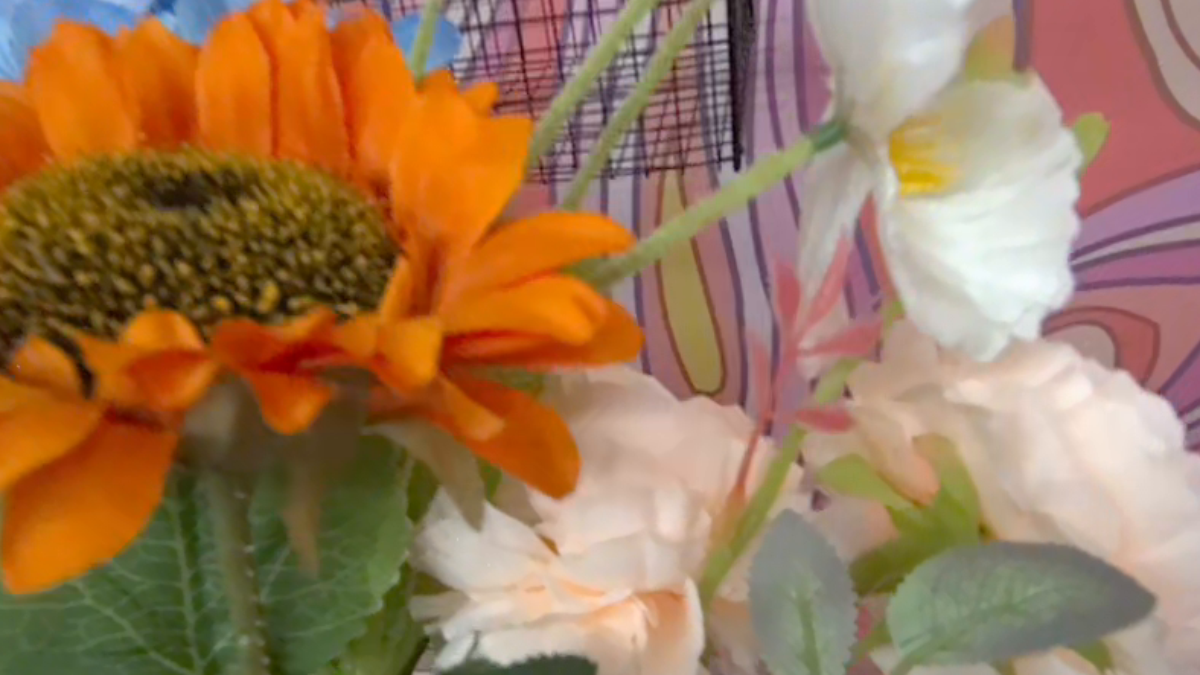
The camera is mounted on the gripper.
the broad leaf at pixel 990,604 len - 0.035 m
